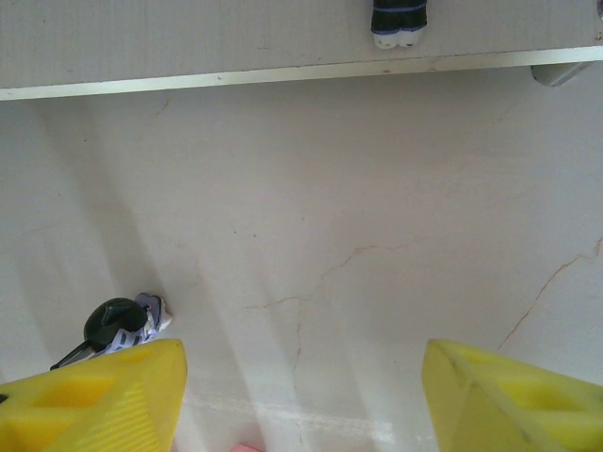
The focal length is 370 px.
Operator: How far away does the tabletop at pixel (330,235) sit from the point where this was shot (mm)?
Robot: 236mm
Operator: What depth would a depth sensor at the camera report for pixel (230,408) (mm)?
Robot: 245mm
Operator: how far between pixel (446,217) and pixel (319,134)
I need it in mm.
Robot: 94mm
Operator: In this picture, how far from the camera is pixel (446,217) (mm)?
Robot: 227mm
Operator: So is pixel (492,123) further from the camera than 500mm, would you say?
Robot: No
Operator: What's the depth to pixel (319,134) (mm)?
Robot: 238mm
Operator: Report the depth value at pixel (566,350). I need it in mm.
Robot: 216mm
